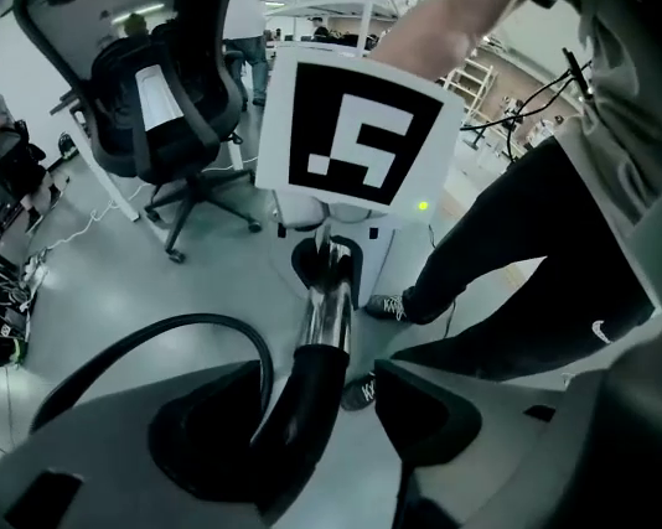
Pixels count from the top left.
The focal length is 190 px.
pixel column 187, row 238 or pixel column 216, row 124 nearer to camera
pixel column 216, row 124
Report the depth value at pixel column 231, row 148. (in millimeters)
917 millimetres
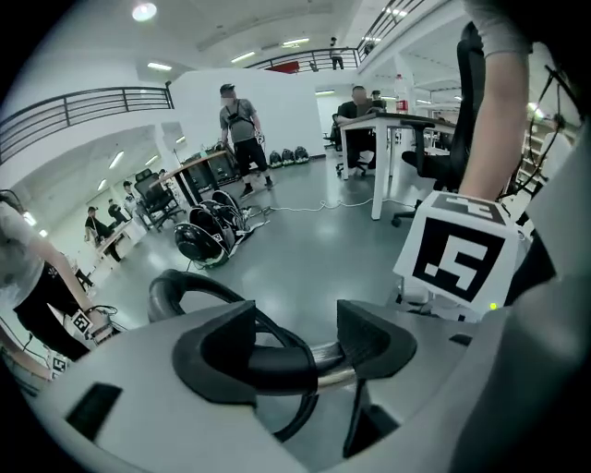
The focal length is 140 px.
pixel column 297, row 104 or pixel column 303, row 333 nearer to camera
pixel column 303, row 333
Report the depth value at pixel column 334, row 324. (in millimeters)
554 millimetres
